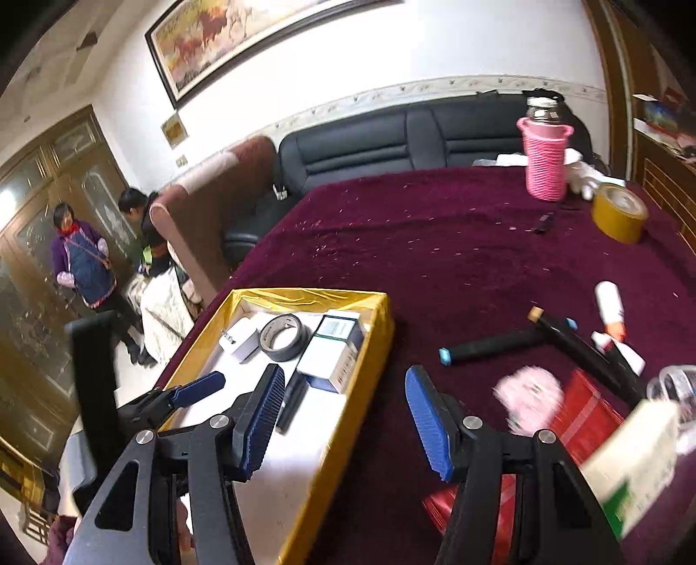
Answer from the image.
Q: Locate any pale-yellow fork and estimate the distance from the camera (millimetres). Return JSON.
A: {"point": null, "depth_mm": null}
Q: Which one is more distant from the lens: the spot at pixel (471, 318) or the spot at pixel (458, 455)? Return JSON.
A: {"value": "spot at pixel (471, 318)"}
